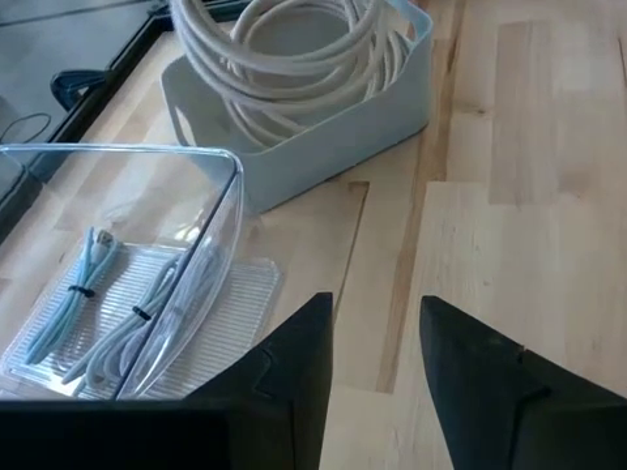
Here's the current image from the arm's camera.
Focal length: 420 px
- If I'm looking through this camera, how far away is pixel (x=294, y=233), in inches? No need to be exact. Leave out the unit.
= 13
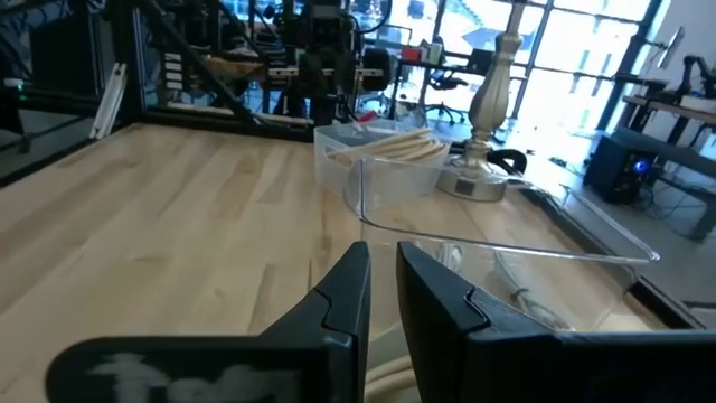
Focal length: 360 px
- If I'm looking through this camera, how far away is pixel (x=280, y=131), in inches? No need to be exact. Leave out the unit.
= 28
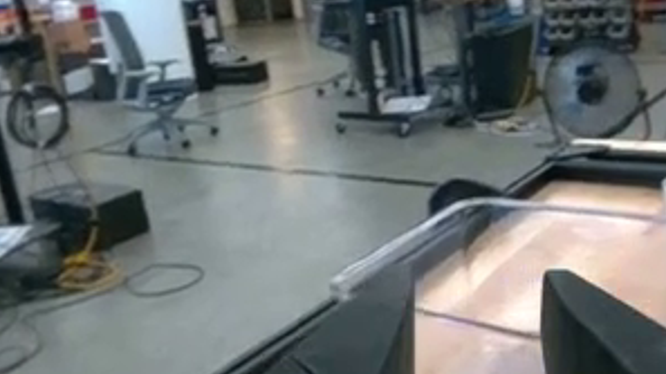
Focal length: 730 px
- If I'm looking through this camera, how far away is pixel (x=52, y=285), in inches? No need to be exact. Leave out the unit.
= 115
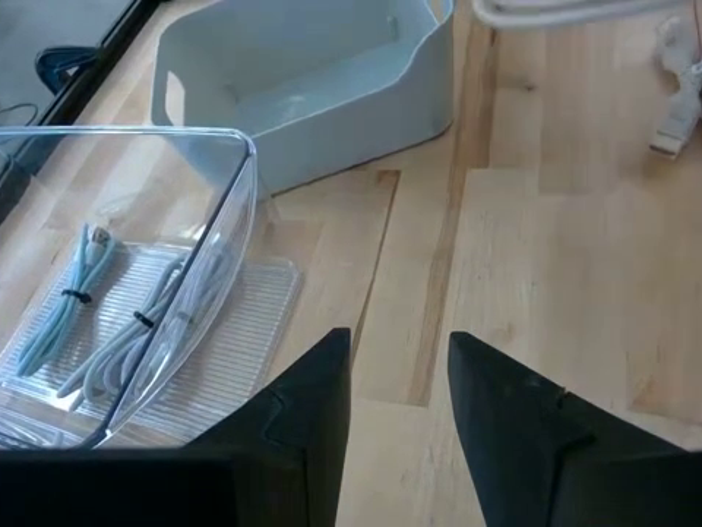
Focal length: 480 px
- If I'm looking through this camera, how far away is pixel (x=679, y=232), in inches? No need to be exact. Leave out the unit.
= 10
